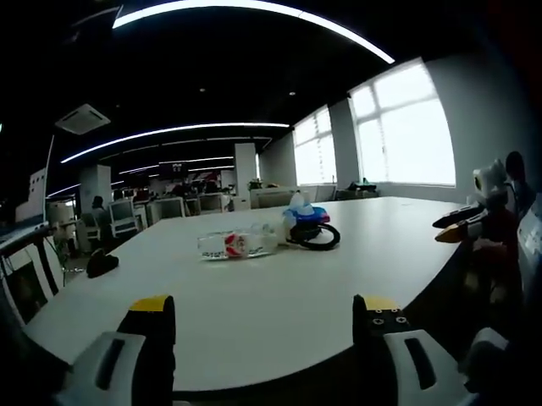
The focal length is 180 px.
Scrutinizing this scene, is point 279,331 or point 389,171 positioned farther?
point 389,171

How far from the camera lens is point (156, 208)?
109.65 inches

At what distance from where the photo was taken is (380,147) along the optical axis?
2303 millimetres

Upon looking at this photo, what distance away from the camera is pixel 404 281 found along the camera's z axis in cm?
20.5

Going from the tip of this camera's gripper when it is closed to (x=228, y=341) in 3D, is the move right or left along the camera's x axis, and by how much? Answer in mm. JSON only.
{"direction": "left", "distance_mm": 39}

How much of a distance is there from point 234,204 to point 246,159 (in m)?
2.599

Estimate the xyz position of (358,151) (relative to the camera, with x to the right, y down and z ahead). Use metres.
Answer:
(1.586, -1.107, 2.748)

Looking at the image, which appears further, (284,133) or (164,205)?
(284,133)

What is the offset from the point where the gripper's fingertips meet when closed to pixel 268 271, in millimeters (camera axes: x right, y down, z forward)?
(1, 54, 190)

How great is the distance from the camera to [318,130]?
3.826 meters

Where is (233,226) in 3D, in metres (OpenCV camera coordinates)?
(-0.152, 0.051, 0.756)

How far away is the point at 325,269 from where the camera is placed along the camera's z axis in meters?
0.298

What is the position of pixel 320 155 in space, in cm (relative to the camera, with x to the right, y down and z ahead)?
(120.4, -138.0, 390.1)

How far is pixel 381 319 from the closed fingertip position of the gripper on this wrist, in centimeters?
8.3

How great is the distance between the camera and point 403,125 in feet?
5.797

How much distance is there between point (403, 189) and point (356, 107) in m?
1.772

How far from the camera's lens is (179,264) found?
0.358 meters

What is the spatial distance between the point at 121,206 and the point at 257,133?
449.9 cm

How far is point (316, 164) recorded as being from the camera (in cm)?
410.6

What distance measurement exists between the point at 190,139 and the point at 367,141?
4758 mm

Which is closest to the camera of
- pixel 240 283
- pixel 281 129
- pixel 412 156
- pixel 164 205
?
pixel 240 283

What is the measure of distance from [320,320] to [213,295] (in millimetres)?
156

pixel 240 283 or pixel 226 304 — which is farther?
pixel 240 283

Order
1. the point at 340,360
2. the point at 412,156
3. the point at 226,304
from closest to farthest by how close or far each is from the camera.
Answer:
the point at 340,360 → the point at 226,304 → the point at 412,156

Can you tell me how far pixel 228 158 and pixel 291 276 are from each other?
231.50 inches

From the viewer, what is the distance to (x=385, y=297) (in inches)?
7.23

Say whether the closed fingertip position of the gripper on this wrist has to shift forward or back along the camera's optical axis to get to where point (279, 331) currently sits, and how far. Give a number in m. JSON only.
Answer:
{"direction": "forward", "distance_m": 0.038}
